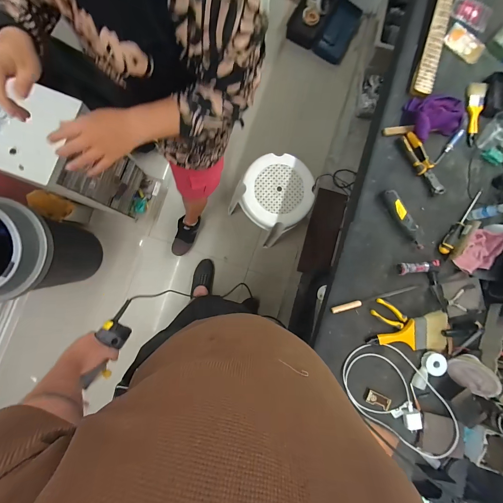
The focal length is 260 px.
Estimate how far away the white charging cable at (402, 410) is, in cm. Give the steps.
Edge pixels: (350, 352), (453, 452)
Physical span across the view ≈ 40.7 cm
Apparent span = √((453 - 350)² + (452 - 352)²) = 144 px
Distance from the camera = focal length × physical span / apparent span = 260 × 40.7 / 144 = 73.5 cm
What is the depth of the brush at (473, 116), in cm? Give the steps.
Edge pixels: (482, 82), (470, 145)
Physical span across the view ≈ 20.3 cm
Apparent span = √((482 - 470)² + (145 - 82)²) = 64 px
Distance from the camera = focal length × physical span / apparent span = 260 × 20.3 / 64 = 82.5 cm
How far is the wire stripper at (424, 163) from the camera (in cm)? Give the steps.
Edge pixels: (405, 132), (438, 194)
Physical span across the view ≈ 21.4 cm
Apparent span = √((438 - 405)² + (194 - 132)²) = 70 px
Distance from the camera = focal length × physical span / apparent span = 260 × 21.4 / 70 = 79.5 cm
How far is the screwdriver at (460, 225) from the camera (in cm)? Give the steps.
Edge pixels: (481, 190), (441, 254)
Physical span across the view ≈ 22.8 cm
Apparent span = √((481 - 441)² + (254 - 190)²) = 75 px
Distance from the camera = focal length × physical span / apparent span = 260 × 22.8 / 75 = 79.0 cm
